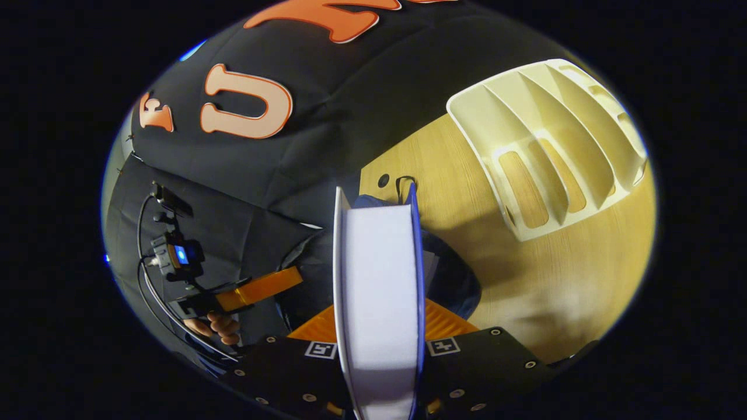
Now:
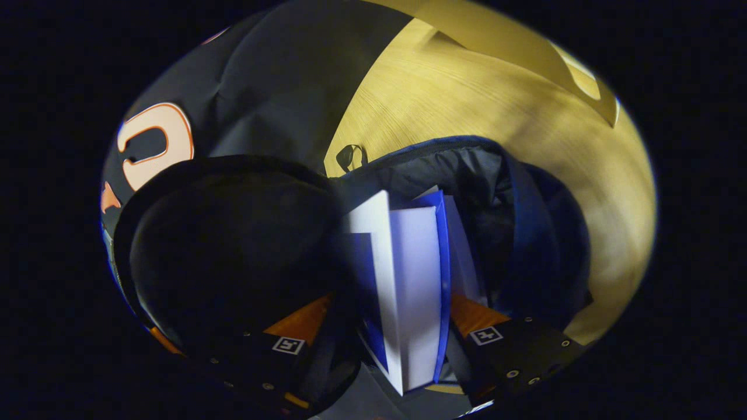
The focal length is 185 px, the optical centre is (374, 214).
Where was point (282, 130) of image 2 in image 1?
[353, 144]
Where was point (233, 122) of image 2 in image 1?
[322, 124]
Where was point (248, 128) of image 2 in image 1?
[331, 133]
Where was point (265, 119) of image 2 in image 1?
[345, 132]
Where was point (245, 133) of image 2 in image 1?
[327, 136]
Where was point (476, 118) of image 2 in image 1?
[470, 204]
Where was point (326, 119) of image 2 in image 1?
[385, 147]
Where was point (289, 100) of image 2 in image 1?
[368, 125]
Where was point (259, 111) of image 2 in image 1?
[344, 124]
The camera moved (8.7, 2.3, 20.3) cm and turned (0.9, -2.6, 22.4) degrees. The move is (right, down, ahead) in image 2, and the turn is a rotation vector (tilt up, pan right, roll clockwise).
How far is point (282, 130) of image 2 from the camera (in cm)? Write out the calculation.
In image 1: (353, 144)
Lens distortion: too large to triangulate
Depth: about 36.2 cm
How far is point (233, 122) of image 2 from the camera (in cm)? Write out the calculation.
In image 1: (322, 124)
Lens distortion: too large to triangulate
Depth: about 27.8 cm
